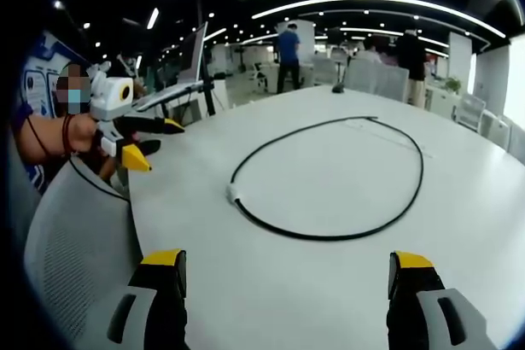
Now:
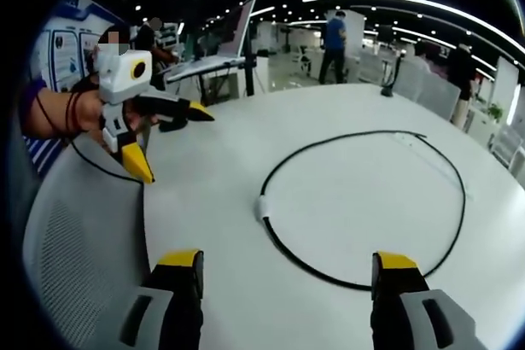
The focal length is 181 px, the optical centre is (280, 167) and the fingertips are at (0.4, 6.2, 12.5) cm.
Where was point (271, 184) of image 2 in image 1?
[239, 174]
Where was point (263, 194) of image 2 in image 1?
[233, 182]
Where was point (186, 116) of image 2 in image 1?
[162, 131]
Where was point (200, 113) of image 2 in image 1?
[173, 127]
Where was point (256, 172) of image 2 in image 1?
[225, 169]
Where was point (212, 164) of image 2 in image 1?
[187, 172]
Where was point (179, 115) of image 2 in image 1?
[156, 130]
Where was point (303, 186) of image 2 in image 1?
[267, 171]
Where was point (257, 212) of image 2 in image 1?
[230, 197]
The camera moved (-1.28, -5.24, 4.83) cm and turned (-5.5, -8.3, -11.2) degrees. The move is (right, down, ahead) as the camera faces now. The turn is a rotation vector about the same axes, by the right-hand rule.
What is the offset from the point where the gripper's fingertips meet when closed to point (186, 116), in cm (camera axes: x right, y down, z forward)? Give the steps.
Match in image 1: (162, 131)
Lens distortion: too large to triangulate
Depth ≈ 24.9 cm
Right of the camera ≈ -14.8 cm
Down from the camera ≈ -8.0 cm
From the fingertips = (right, down, depth) − fingertips = (-14.8, -8.0, 24.9) − (0.4, 6.2, 12.5) = (-15.2, -14.2, 12.4) cm
Between the fingers? no
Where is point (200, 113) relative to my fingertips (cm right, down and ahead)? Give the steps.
Match in image 1: (173, 127)
Lens distortion: too large to triangulate
Depth ≈ 25.7 cm
Right of the camera ≈ -12.7 cm
Down from the camera ≈ -8.5 cm
From the fingertips = (right, down, depth) − fingertips = (-12.7, -8.5, 25.7) − (0.4, 6.2, 12.5) = (-13.1, -14.7, 13.2) cm
Between the fingers? no
